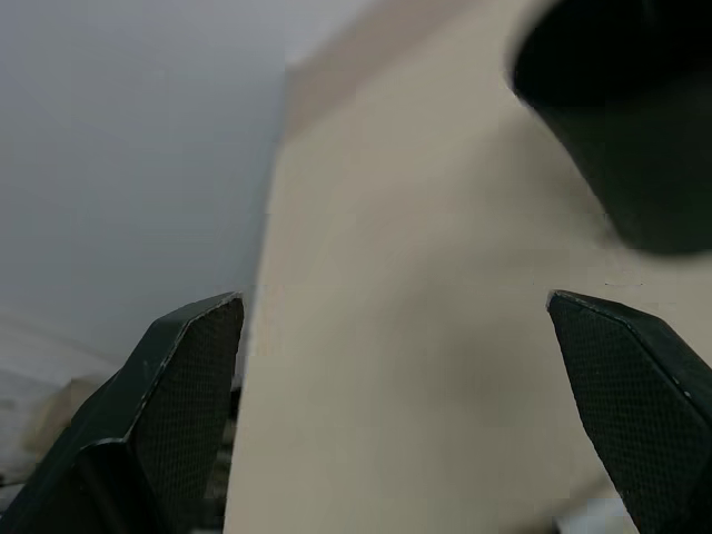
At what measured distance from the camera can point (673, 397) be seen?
2.45 inches

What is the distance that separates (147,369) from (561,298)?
84 mm

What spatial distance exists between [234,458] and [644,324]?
1.047ft

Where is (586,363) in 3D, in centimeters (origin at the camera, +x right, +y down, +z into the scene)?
(4.5, 1.8, 8.7)

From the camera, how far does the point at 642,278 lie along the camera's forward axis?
0.652 ft

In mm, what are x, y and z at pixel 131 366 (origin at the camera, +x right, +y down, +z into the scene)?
(-34, 14, 65)

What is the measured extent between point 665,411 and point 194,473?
0.238 ft

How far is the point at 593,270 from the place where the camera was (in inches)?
8.26

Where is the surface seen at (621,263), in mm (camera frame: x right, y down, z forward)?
(125, -4, 206)

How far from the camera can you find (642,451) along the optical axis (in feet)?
0.226

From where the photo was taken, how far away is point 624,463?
74mm

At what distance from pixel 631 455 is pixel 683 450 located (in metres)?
0.012

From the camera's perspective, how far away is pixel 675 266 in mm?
194

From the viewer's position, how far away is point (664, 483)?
64mm

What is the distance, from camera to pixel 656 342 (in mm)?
70

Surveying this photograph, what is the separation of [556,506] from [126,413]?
17.5cm

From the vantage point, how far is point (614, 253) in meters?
0.210
